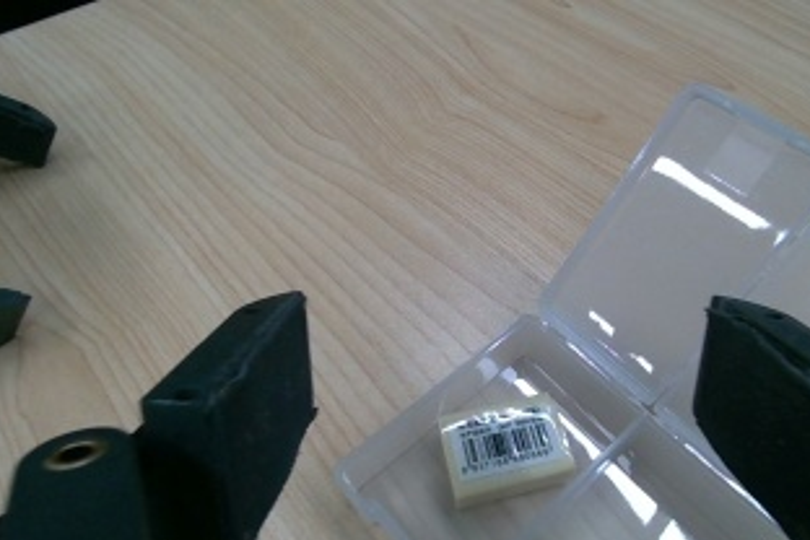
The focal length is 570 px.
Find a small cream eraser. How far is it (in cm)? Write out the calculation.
Position in the image: (507, 447)
Edges: (448, 463), (564, 436)
Apparent span = sqrt((564 - 448)^2 + (463 - 436)^2) = 119 px
Real span: about 3.2 cm
Depth = focal length * real span / apparent span = 570 * 3.2 / 119 = 15.3 cm
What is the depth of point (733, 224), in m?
0.136
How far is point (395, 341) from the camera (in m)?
0.183
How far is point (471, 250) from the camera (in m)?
0.204
